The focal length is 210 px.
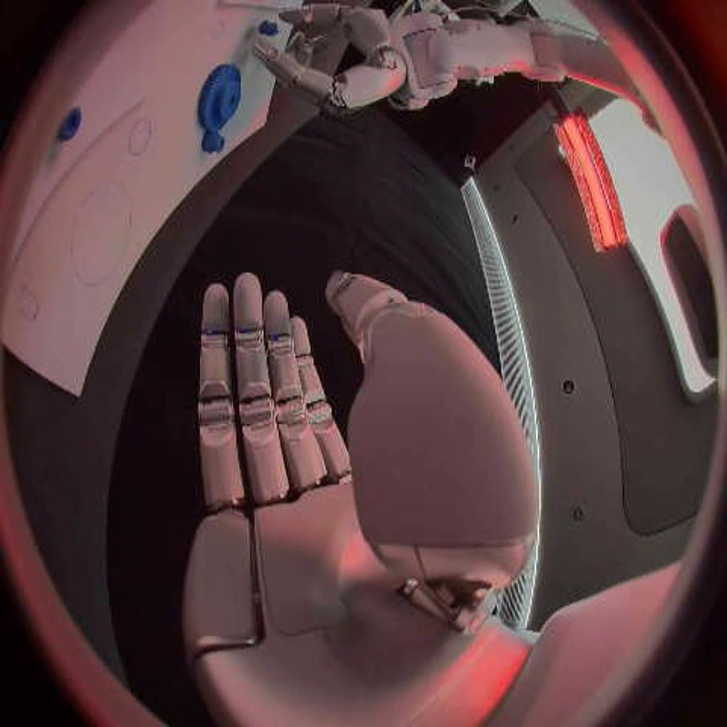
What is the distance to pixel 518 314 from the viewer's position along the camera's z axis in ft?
4.704

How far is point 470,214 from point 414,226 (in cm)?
153.4

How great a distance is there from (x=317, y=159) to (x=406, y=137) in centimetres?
156.8

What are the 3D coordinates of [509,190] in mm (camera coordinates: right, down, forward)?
(1628, -1490, 1530)

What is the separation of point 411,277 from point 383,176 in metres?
0.685

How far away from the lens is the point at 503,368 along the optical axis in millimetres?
1488

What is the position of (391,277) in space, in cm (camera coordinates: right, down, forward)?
(16.3, -33.7, 97.2)

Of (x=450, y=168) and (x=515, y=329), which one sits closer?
(x=515, y=329)

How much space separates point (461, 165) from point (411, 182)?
148.2cm

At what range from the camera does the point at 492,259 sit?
174.3cm

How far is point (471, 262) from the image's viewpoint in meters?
1.666

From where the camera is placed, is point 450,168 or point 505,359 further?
point 450,168

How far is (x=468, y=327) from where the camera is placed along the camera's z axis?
1.314 metres

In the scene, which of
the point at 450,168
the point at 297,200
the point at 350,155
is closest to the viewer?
the point at 297,200

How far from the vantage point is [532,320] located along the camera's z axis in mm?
1295

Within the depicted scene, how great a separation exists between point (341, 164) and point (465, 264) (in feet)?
4.014

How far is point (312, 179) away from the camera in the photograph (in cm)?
84.3

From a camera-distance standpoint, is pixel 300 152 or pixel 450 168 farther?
pixel 450 168

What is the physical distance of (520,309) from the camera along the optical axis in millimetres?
1422

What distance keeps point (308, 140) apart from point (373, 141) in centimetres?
66.5

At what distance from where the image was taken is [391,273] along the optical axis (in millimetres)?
980

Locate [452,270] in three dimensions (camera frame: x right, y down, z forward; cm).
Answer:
(70.1, -55.3, 137.5)

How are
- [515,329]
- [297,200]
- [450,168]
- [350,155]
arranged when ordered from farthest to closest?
[450,168]
[515,329]
[350,155]
[297,200]
